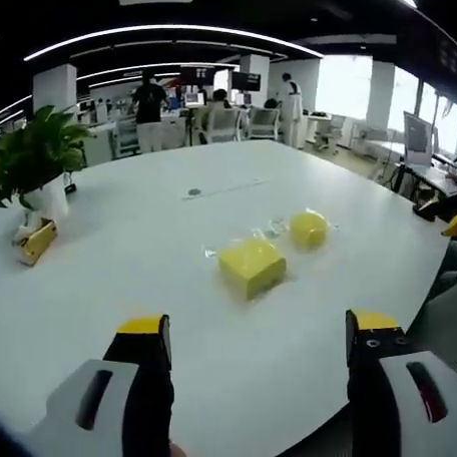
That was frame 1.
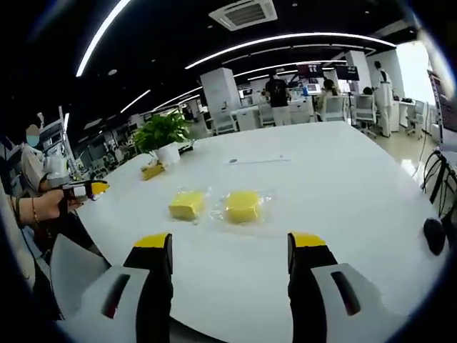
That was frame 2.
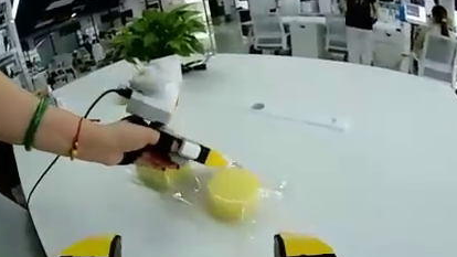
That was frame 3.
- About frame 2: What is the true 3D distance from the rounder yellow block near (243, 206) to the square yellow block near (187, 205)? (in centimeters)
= 15.0
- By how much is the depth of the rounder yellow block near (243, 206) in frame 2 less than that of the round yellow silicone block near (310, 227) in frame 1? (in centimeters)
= 9.6
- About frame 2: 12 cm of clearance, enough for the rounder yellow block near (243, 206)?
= Yes.
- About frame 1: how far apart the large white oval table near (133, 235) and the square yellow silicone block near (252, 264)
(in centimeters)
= 28.0
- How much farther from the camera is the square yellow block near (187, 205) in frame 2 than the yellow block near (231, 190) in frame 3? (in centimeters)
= 5.4
